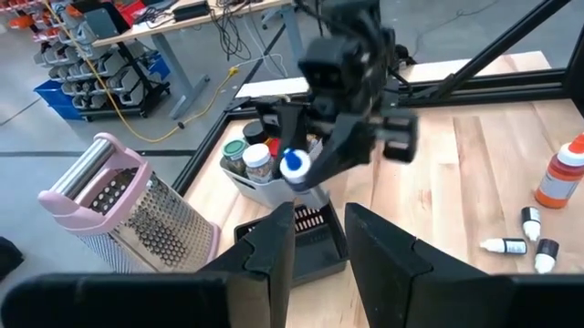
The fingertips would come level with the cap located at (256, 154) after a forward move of 36.2 cm.
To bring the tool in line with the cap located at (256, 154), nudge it left.
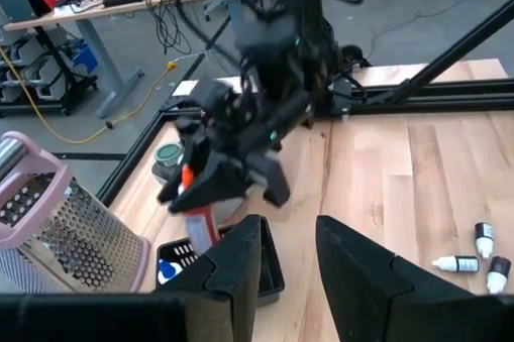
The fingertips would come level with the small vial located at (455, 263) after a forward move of 23.5 cm.
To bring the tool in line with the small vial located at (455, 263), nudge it right.
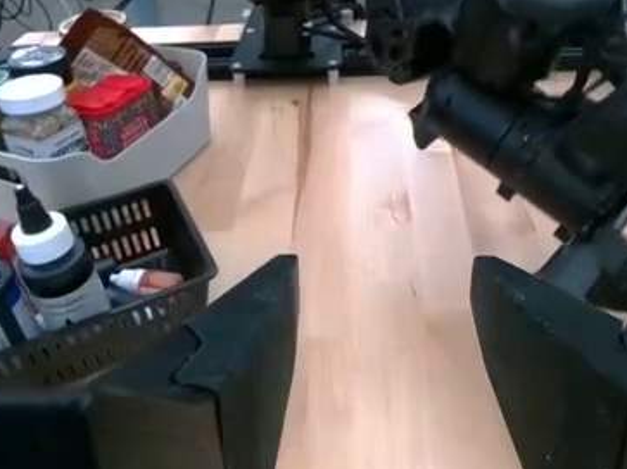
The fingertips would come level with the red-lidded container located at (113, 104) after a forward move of 33.4 cm.
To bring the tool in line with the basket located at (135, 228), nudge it left.
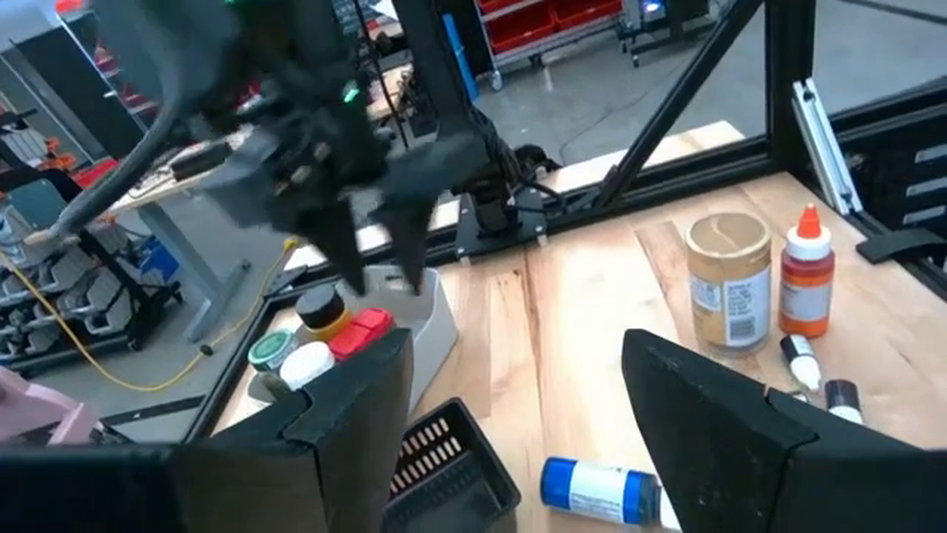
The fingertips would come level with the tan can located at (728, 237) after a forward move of 25.6 cm.
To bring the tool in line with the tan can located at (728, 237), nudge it right.
